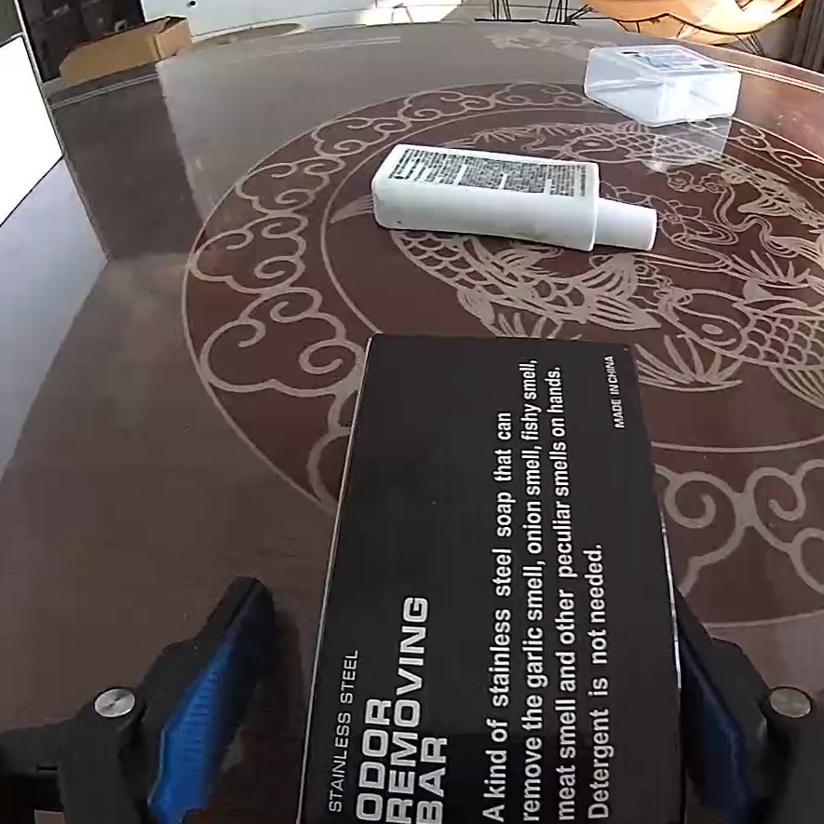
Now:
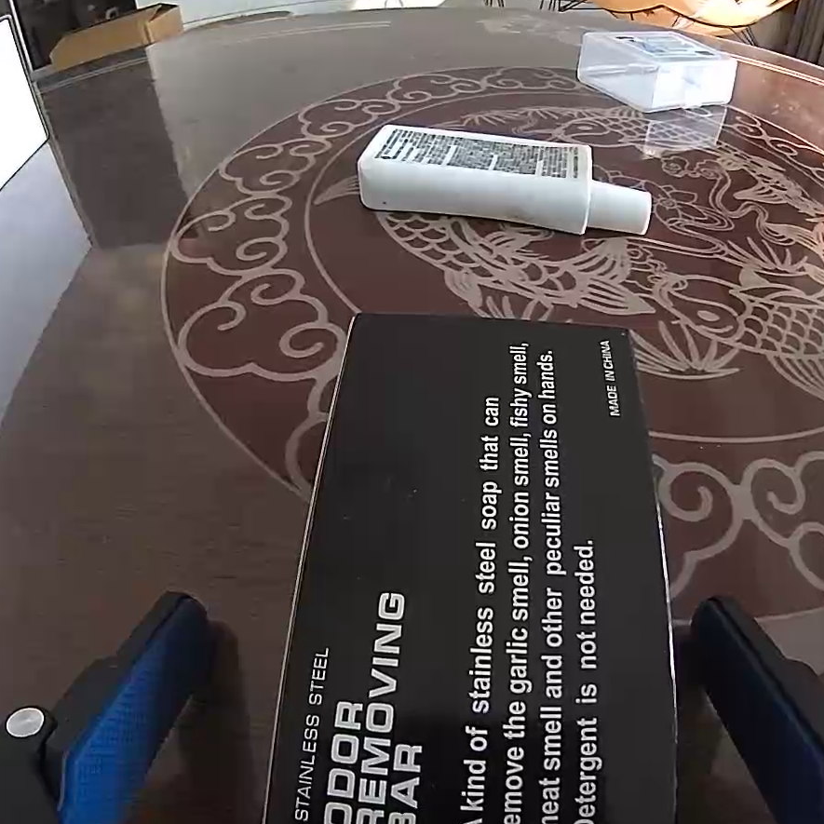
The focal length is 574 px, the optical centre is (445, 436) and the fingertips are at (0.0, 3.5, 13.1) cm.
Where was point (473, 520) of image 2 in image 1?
[489, 528]
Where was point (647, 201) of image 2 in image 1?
[653, 217]
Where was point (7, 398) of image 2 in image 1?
[26, 411]
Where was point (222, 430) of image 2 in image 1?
[247, 444]
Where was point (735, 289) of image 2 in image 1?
[738, 302]
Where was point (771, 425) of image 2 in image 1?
[773, 434]
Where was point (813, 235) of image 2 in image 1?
[815, 246]
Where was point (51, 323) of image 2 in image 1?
[70, 335]
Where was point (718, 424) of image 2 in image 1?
[721, 434]
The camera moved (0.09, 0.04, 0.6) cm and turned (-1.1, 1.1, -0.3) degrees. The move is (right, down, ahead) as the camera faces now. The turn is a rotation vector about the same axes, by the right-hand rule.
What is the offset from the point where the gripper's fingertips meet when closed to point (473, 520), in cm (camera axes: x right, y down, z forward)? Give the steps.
Same point in image 1: (489, 528)
Lens distortion: small
Without the rotation = (489, 528) rotated by (1.1, -1.1, 0.3) degrees = (477, 517)
Parallax in x = 477 - 473 = 4 px, too small to triangulate
Depth by eye ≈ 9.0 cm
Right of the camera = (x - centre x) * depth / focal length = (473 - 445) * 9.0 / 574 = 0.4 cm
Down from the camera = (y - centre y) * depth / focal length = (520 - 436) * 9.0 / 574 = 1.3 cm
From the fingertips = (right, down, depth) - fingertips = (0.4, 1.3, 9.0) - (0.0, 3.5, 13.1) = (0.4, -2.2, -4.1) cm
If I closed now, would that point be between the fingertips? no
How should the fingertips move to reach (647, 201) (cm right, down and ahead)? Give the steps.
Same point in image 1: (653, 217)
Lens distortion: too large to triangulate
Depth by eye ≈ 18.1 cm
Right of the camera ≈ 7.1 cm
Down from the camera ≈ -8.3 cm
From the fingertips = (right, down, depth) - fingertips = (7.1, -8.3, 18.1) - (0.0, 3.5, 13.1) = (7.1, -11.8, 5.0) cm
If I closed now, would that point be between the fingertips? no
